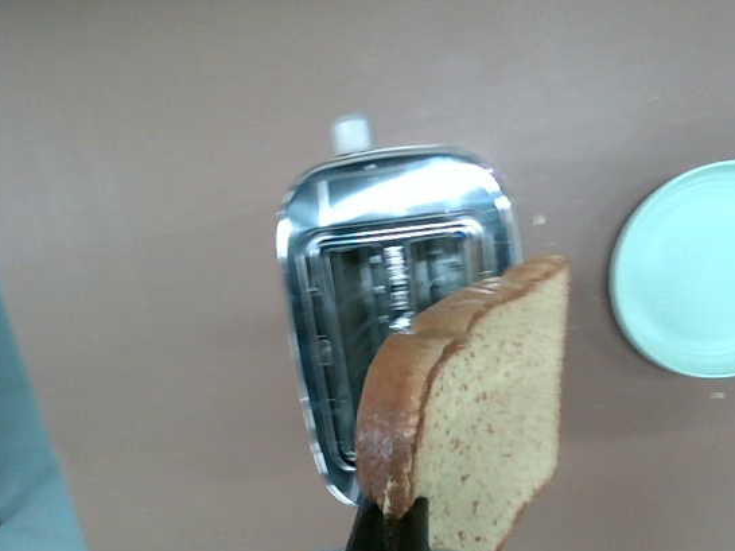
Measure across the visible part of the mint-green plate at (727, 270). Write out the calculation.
Actual size: about 20.1 cm
Edge pixels: (728, 160), (728, 376)
Size in pixels = 376 - 160 = 216 px
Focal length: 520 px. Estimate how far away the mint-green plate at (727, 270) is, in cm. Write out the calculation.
Depth = focal length * actual size / size in pixels = 520 * 20.1 / 216 = 48.4 cm
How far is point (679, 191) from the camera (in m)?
0.47
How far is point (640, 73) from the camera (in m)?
0.46
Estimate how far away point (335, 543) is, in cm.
60.0
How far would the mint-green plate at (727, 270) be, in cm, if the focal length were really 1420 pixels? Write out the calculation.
Depth = focal length * actual size / size in pixels = 1420 * 20.1 / 216 = 132.1 cm
